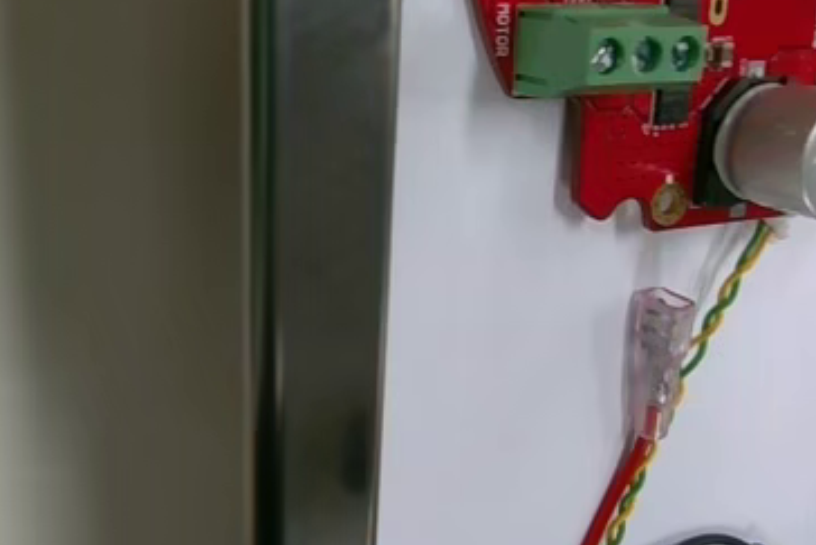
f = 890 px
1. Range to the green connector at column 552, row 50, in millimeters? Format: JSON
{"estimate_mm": 130}
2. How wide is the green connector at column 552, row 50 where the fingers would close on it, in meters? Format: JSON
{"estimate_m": 0.013}
